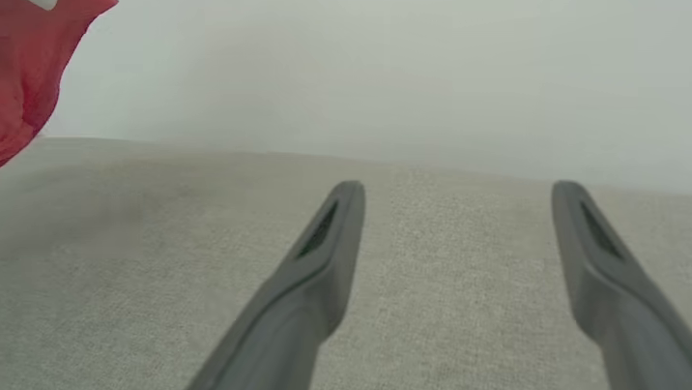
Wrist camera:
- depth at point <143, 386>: 30.1 centimeters.
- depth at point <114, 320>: 34.9 centimeters.
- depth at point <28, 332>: 35.5 centimeters.
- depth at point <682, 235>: 33.2 centimeters.
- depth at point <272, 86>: 73.9 centimeters.
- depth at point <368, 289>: 33.3 centimeters.
